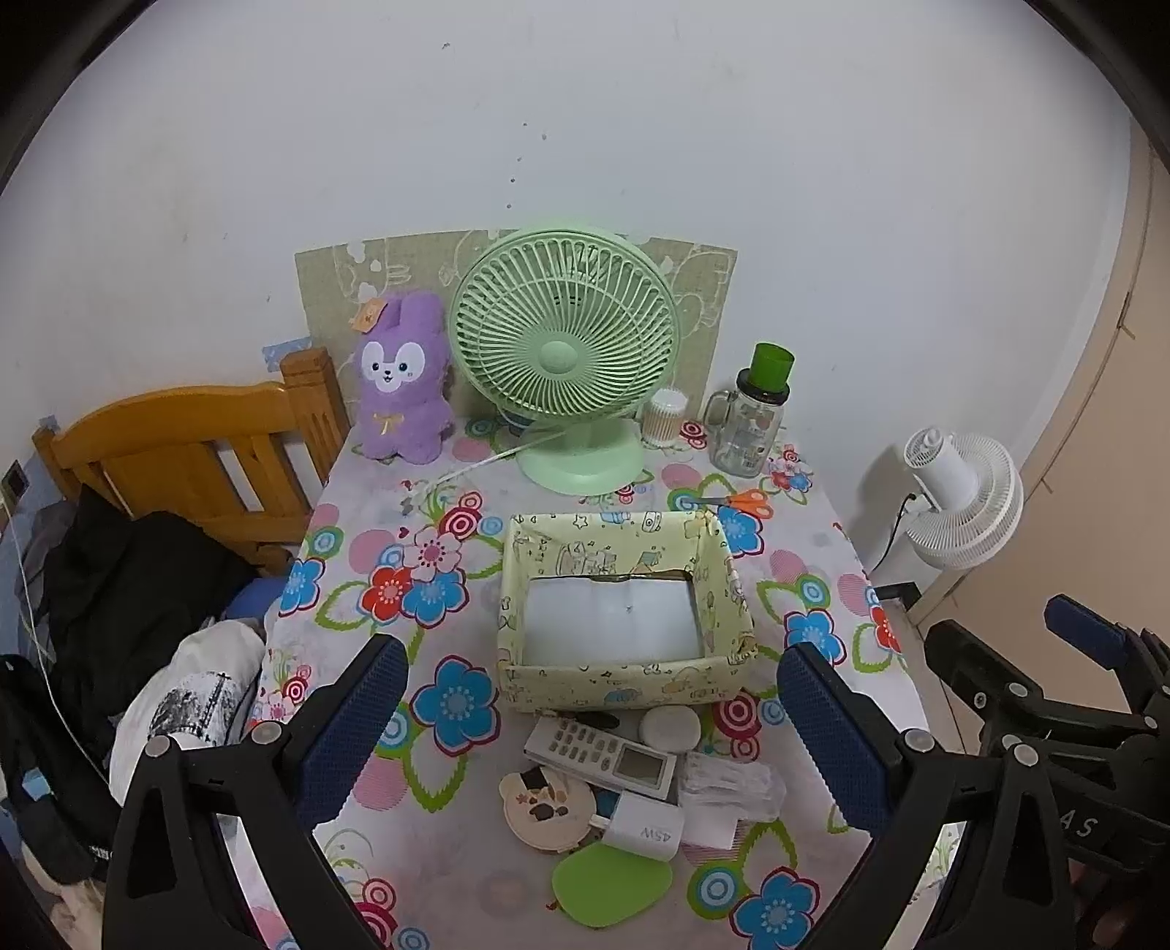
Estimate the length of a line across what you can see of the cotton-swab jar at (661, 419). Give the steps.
Physical span ≈ 8.7 cm
Edge pixels: (655, 446), (669, 388)
Span in the image = √((669 − 655)² + (446 − 388)²) = 60 px
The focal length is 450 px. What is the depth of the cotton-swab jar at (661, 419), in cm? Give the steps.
Distance from the camera = focal length × physical span ÷ span in the image = 450 × 8.7 ÷ 60 = 65.2 cm
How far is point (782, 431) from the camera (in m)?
0.704
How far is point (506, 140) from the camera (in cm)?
38.2
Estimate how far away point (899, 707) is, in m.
0.372
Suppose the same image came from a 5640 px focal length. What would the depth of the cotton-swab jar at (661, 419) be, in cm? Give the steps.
Distance from the camera = focal length × physical span ÷ span in the image = 5640 × 8.7 ÷ 60 = 817.8 cm
